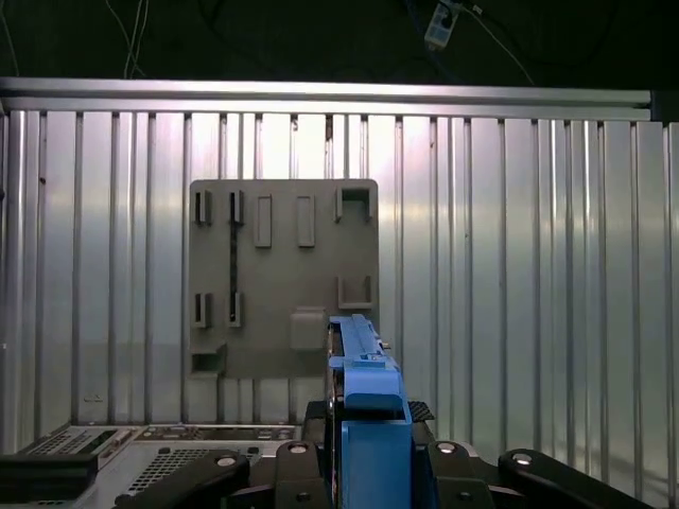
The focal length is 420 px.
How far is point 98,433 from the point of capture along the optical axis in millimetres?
430

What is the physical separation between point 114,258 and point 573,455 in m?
0.567

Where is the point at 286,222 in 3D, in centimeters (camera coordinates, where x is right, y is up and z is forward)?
(-5.5, 4.1, 46.1)

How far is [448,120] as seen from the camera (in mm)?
486

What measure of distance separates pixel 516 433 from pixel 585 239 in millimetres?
238

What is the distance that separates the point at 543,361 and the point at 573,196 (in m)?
0.194

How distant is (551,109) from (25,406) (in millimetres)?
681

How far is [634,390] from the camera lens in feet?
1.582

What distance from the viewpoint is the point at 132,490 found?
319 millimetres

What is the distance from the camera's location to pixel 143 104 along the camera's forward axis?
0.469 m

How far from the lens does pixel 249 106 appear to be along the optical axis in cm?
47.5

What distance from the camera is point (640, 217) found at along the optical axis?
48.8cm

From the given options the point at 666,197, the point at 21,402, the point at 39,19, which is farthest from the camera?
the point at 39,19

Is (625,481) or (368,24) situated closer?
(625,481)

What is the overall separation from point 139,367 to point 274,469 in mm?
412

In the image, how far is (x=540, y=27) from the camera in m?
1.348

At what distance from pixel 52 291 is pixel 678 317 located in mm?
714

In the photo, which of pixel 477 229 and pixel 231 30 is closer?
pixel 477 229

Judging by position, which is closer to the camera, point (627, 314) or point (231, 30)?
point (627, 314)

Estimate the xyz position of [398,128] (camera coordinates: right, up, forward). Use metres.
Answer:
(0.071, 0.151, 0.487)

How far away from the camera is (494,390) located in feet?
1.565

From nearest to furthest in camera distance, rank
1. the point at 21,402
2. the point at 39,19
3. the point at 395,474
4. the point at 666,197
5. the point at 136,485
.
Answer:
the point at 395,474 < the point at 136,485 < the point at 21,402 < the point at 666,197 < the point at 39,19

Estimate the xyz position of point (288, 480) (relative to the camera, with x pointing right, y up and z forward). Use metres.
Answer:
(-0.011, -0.050, 0.095)
